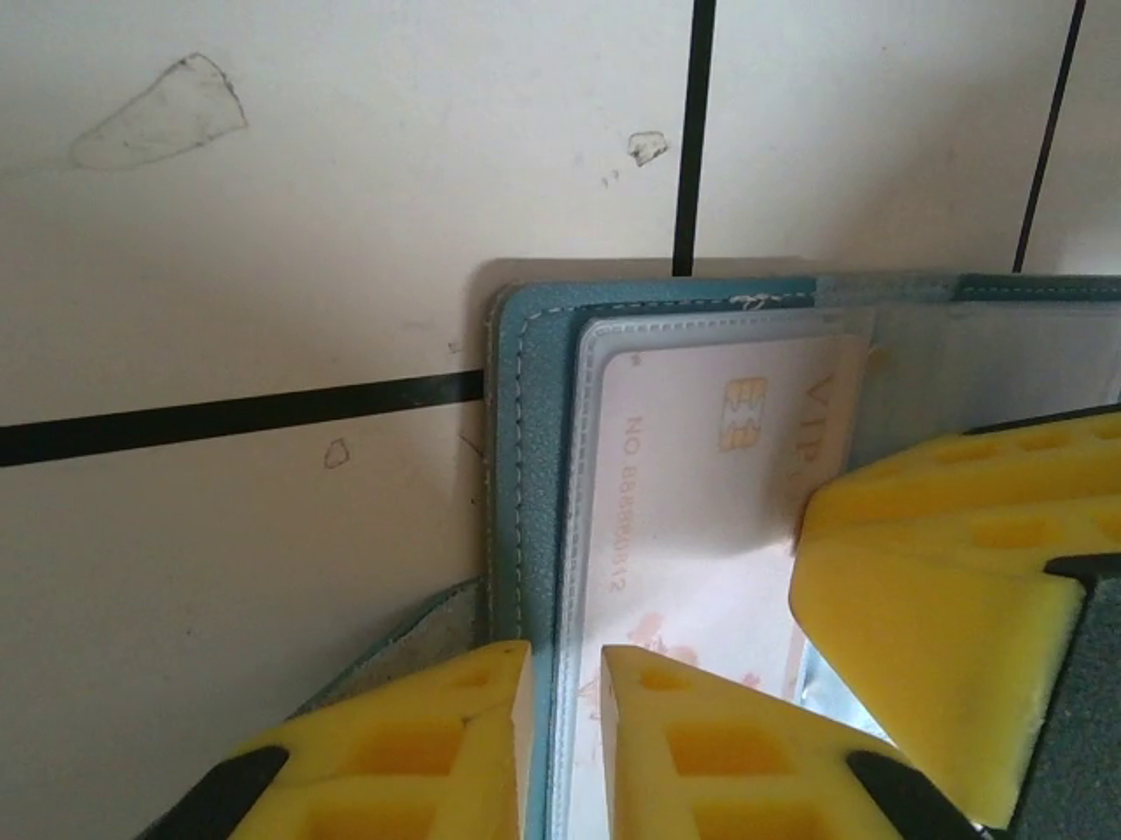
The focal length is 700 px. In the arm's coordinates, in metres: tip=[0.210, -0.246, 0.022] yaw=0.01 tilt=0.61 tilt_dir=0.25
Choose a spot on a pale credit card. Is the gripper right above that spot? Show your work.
Pale credit card: at (719, 438)
Spot straight below the gripper: (539, 649)
Error right in the image ≈ 0.032 m
Error up in the image ≈ 0.027 m
Image right, in the arm's axes = (cos(yaw), sin(yaw)) = (cos(0.01), sin(0.01)) = (1.000, 0.010)
Image up, in the arm's axes = (-sin(yaw), cos(yaw)) = (-0.010, 1.000)
Move = error right × image right + error up × image up = 0.032 × (1.000, 0.010) + 0.027 × (-0.010, 1.000) = (0.032, 0.027) m
Target = tip + move = (0.210, -0.246) + (0.032, 0.027) = (0.242, -0.219) m
Distance to move = √(0.032² + 0.027²) = 0.042 m
Lined up (within 0.02 m)? 0.042 ≥ 0.02, so no
